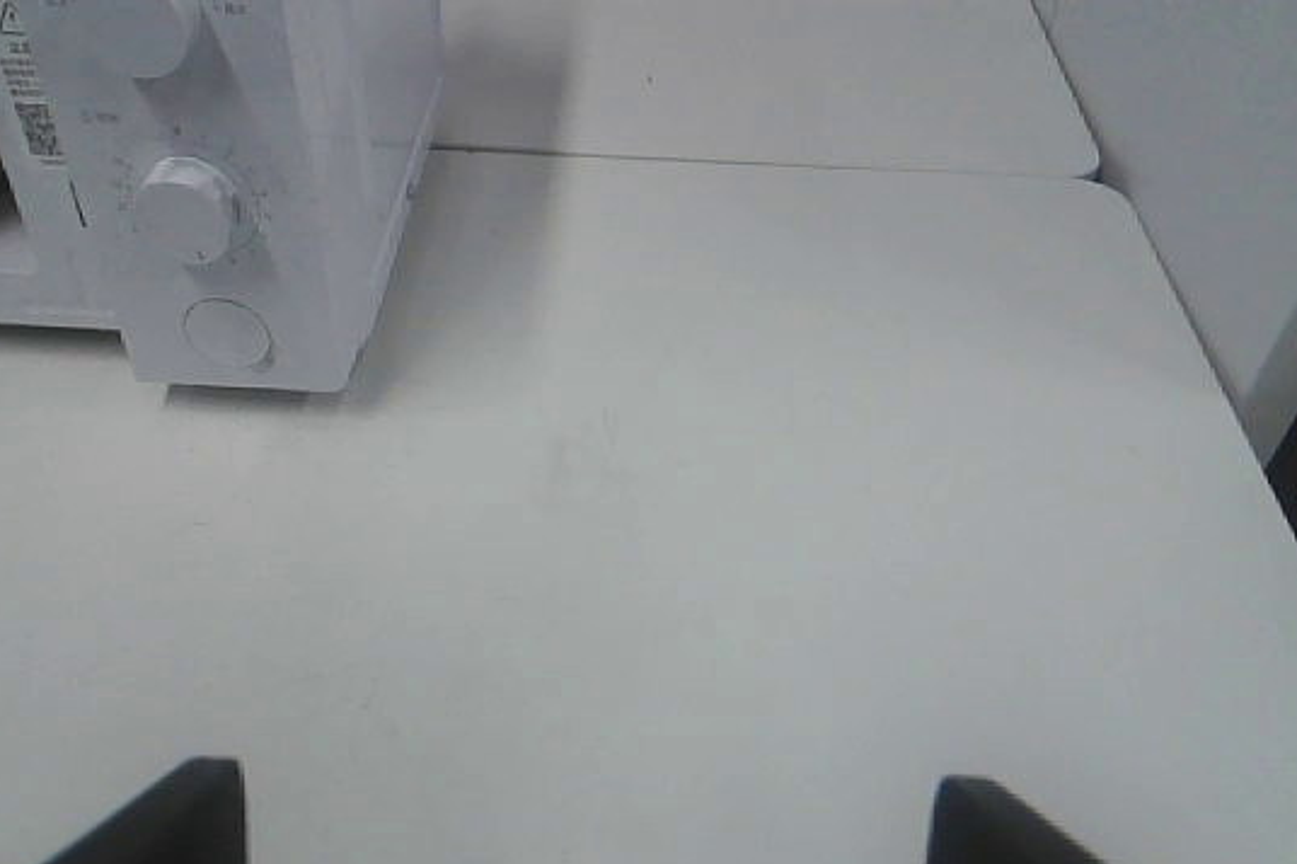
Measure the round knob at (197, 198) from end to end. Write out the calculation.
Actual size ≈ 3.6 cm
Edges: (163, 247), (218, 170)
Size in pixels = √((218 − 163)² + (247 − 170)²) = 95 px
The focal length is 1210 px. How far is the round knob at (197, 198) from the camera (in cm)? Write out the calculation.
Depth = focal length × actual size ÷ size in pixels = 1210 × 3.6 ÷ 95 = 45.9 cm
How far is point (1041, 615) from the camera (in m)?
0.47
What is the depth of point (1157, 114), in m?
0.65
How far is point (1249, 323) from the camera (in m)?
0.55
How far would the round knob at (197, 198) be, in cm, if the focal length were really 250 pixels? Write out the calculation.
Depth = focal length × actual size ÷ size in pixels = 250 × 3.6 ÷ 95 = 9.5 cm
